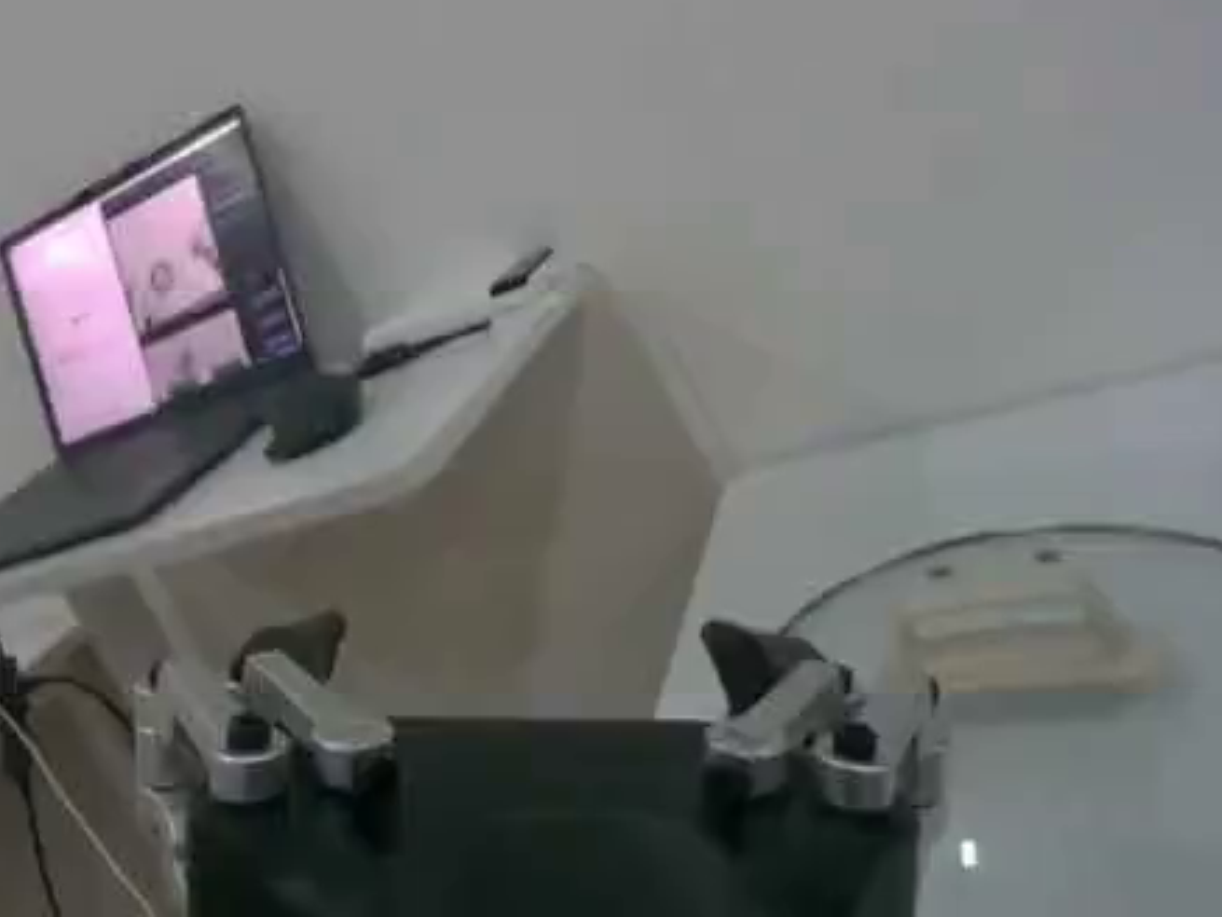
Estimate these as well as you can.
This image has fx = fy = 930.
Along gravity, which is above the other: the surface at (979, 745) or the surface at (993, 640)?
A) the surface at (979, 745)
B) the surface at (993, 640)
B
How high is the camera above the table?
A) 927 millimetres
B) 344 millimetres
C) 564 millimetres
B
